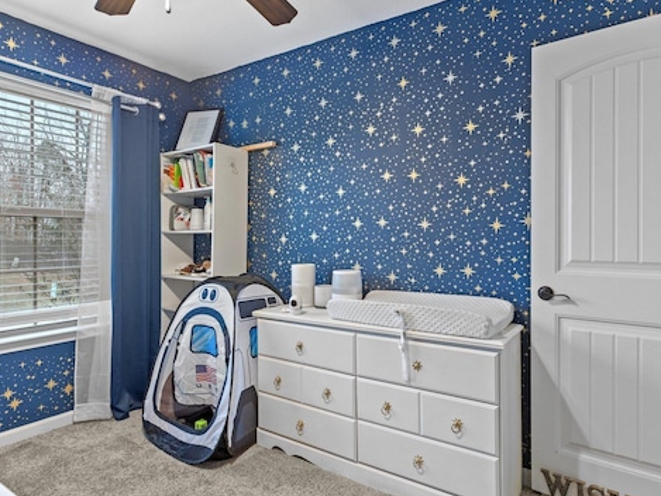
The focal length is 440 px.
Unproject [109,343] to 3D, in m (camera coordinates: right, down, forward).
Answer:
(-1.38, 0.59, 2.78)

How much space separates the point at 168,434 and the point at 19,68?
2192 millimetres

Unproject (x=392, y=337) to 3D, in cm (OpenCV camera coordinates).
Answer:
(28, 40, 200)

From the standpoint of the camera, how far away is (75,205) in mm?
2741

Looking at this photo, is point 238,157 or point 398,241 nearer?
point 398,241

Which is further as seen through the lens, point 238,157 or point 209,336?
point 238,157

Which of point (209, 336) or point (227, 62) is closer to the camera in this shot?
point (209, 336)

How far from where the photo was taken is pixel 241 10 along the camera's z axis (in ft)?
7.65

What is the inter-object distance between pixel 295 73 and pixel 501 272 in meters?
1.77

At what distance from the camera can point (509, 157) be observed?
206 centimetres

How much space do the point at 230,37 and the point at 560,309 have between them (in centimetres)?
235

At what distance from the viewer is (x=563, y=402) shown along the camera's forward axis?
1895mm

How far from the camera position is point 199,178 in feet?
9.92

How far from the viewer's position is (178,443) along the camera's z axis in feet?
7.73

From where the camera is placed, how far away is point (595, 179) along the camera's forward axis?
71.0 inches

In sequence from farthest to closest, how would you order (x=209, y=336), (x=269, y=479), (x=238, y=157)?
(x=238, y=157) > (x=209, y=336) > (x=269, y=479)

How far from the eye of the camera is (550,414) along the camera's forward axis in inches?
75.7

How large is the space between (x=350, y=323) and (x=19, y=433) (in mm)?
1974

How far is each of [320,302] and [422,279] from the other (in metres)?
0.60

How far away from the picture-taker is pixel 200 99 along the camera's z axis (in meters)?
3.36

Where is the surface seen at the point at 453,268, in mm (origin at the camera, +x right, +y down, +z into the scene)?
(626, 104, 2239)

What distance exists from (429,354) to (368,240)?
2.76ft

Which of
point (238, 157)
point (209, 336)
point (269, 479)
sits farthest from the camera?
point (238, 157)
